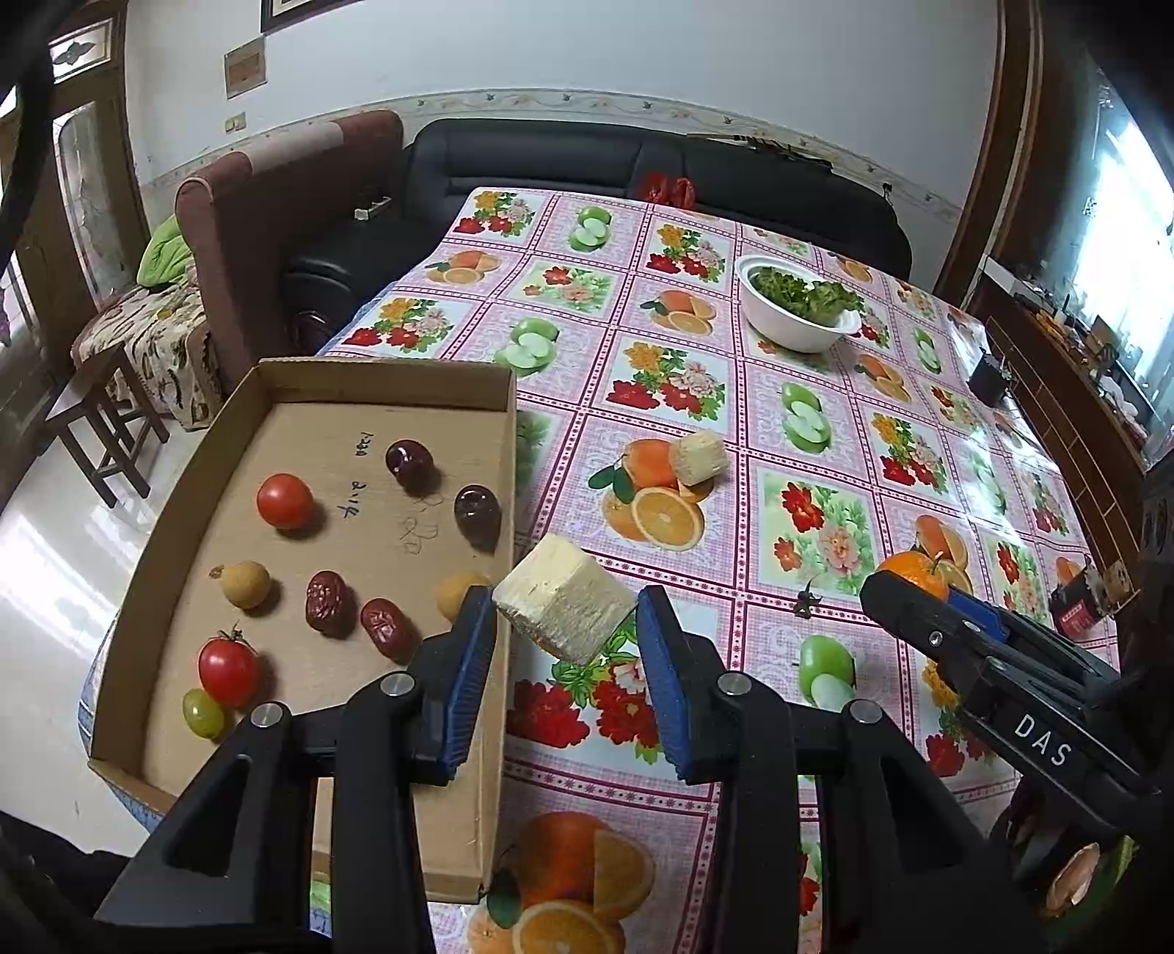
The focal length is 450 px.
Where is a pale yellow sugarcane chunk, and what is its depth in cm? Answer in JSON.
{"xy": [561, 598], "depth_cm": 11.0}
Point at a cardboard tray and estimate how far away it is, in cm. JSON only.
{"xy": [469, 844], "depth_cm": 14.3}
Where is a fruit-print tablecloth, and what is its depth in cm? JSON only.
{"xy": [734, 367], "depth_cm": 38.4}
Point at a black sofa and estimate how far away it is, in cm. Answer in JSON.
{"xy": [587, 158], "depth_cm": 121.1}
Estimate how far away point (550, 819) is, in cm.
15.8
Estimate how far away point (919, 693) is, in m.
0.19
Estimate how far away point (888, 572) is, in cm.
13.2
